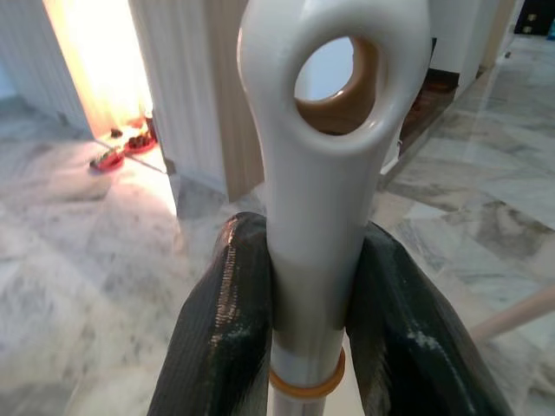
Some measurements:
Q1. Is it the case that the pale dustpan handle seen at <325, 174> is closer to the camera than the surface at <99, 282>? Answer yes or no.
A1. Yes

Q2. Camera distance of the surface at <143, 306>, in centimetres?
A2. 99.3 centimetres

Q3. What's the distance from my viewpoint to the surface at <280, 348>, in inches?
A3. 3.5 inches

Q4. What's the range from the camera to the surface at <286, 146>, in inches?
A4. 2.5 inches

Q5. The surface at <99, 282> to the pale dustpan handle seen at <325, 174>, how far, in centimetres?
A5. 117.2 centimetres

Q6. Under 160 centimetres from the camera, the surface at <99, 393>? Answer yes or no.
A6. Yes

